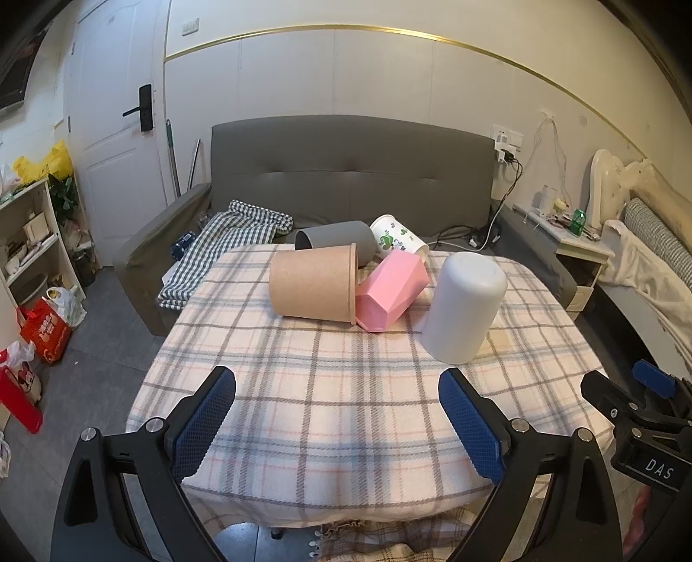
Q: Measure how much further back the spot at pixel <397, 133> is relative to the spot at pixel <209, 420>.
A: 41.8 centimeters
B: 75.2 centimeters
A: B
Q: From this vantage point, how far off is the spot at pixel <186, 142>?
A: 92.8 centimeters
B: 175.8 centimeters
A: A
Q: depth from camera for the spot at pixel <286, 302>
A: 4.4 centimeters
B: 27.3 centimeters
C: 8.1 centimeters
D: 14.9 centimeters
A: B
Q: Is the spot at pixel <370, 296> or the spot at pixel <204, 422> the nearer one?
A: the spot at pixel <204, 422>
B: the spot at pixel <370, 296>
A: A
